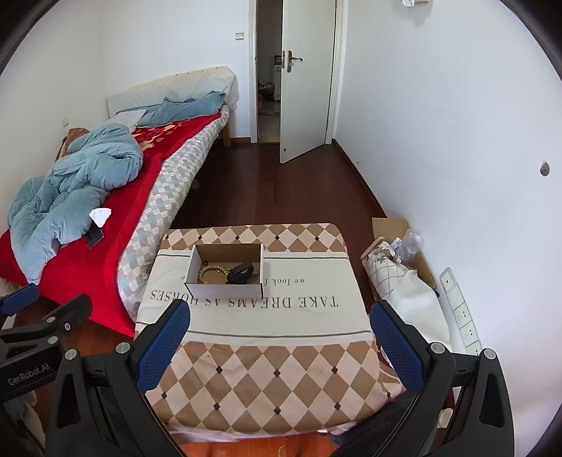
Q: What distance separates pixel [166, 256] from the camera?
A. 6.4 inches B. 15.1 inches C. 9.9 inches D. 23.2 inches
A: D. 23.2 inches
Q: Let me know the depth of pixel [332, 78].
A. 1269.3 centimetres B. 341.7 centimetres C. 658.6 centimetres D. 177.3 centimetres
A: D. 177.3 centimetres
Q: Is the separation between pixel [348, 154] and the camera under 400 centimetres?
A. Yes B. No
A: A. Yes
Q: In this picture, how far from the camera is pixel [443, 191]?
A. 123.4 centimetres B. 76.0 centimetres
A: B. 76.0 centimetres
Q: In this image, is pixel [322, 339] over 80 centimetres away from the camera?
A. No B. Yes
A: A. No
